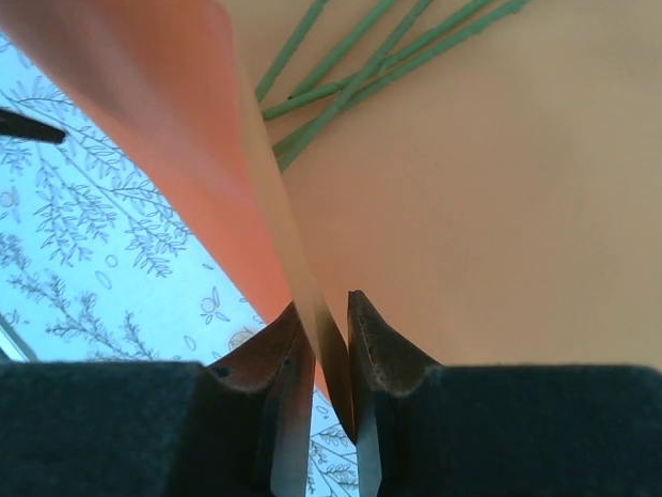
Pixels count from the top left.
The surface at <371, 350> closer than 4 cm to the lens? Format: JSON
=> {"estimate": false}
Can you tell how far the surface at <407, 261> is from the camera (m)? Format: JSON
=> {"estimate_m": 0.212}
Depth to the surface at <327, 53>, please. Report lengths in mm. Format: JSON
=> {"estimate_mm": 198}
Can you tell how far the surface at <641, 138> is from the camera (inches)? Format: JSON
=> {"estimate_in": 7.8}
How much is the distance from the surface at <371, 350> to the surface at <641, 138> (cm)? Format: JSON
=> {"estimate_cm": 19.2}
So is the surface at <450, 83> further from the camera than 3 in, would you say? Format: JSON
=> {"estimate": true}
